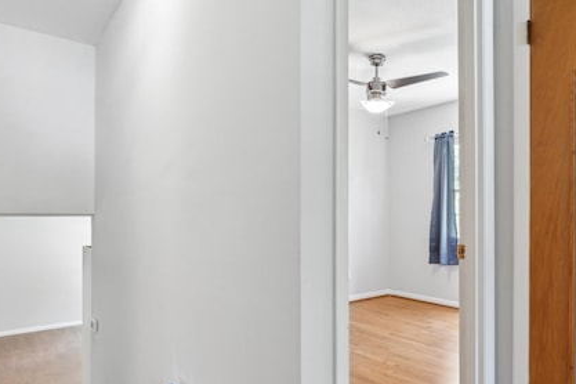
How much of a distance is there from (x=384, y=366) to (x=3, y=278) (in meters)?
6.33

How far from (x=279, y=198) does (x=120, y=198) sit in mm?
1898

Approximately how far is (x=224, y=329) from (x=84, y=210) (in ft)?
8.07

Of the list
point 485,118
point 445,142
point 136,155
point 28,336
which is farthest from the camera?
point 28,336

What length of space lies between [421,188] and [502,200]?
4.09 metres

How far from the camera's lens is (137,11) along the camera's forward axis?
250 centimetres

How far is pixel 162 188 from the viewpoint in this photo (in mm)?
2071

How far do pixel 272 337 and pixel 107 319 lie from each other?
2351 mm

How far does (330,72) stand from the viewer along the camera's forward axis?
1.18 meters

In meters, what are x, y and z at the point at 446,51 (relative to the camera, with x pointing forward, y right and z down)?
(3.58, 1.40, -1.23)

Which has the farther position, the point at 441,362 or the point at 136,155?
the point at 441,362

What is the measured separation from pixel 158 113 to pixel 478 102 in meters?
1.51

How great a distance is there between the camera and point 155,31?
222 cm

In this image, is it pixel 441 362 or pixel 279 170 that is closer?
pixel 279 170

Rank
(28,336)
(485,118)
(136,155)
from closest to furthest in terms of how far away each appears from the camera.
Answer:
(485,118)
(136,155)
(28,336)

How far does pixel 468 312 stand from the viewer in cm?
171

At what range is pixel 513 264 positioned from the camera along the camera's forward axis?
1.66m

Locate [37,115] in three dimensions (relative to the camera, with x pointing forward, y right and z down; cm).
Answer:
(331, -180, -55)

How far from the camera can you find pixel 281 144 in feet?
3.87

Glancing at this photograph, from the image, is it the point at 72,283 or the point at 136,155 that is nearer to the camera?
the point at 136,155

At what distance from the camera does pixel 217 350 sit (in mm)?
1489

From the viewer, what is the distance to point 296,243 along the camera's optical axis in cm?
110

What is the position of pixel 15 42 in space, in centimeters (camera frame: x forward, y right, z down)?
(325, -190, -105)
